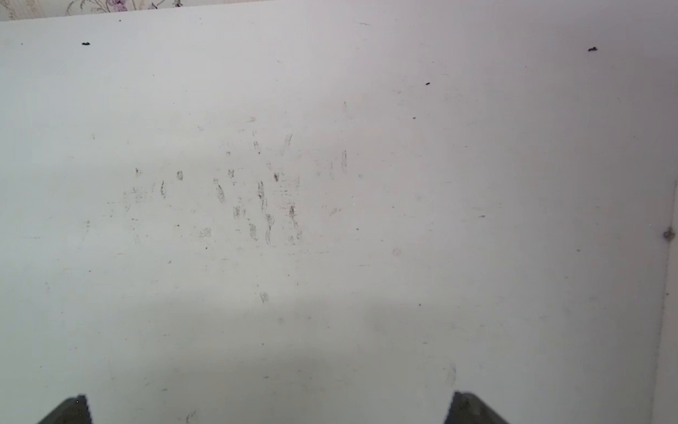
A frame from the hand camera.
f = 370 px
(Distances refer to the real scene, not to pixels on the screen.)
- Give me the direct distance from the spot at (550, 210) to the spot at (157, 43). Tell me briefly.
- Roughly 32.8 cm in a straight line.
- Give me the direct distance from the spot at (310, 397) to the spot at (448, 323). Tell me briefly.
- Roughly 7.5 cm in a straight line.
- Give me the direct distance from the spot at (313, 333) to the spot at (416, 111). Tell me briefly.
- Roughly 17.4 cm in a straight line.
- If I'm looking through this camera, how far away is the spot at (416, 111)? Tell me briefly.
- 28.2 cm from the camera.
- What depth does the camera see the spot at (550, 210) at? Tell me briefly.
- Roughly 24.0 cm from the viewpoint.
